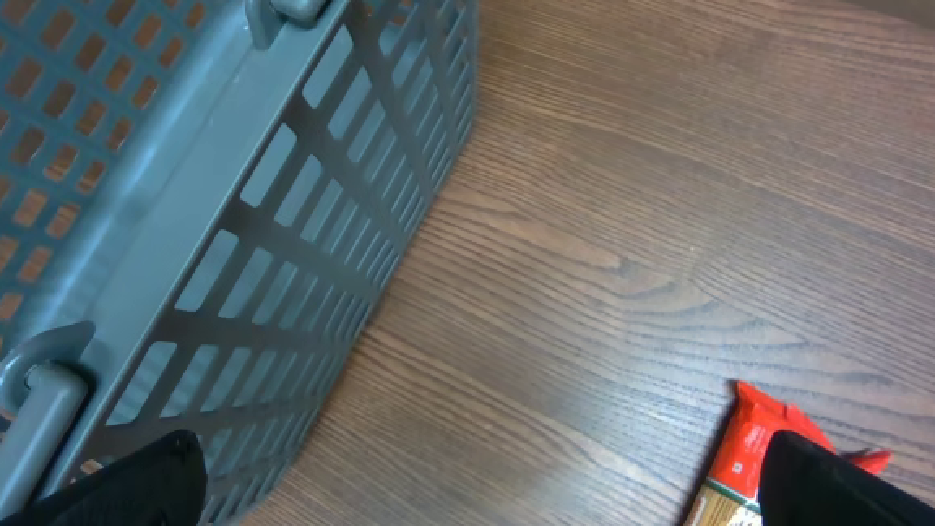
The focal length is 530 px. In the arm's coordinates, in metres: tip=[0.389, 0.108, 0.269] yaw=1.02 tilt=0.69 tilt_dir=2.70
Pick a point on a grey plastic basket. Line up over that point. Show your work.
Grey plastic basket: pixel (210, 127)
Spot straight below the gripper: (510, 415)
Gap right in the picture ≈ -0.067 m
Gap up in the picture ≈ 0.076 m
Picture right, in the arm's axes = (cos(yaw), sin(yaw)) = (cos(1.02), sin(1.02)) = (0.523, 0.852)
Picture up, in the arm's axes = (-sin(yaw), cos(yaw)) = (-0.852, 0.523)
Move = gap right * picture right + gap up * picture up = -0.067 * (0.523, 0.852) + 0.076 * (-0.852, 0.523) = (-0.100, -0.017) m
New position = tip + move = (0.389, 0.108) + (-0.100, -0.017) = (0.289, 0.091) m
Distance to move = sqrt((-0.100)^2 + (-0.017)^2) = 0.101 m
Already lined up (within 0.02 m)? 0.101 >= 0.02, so no
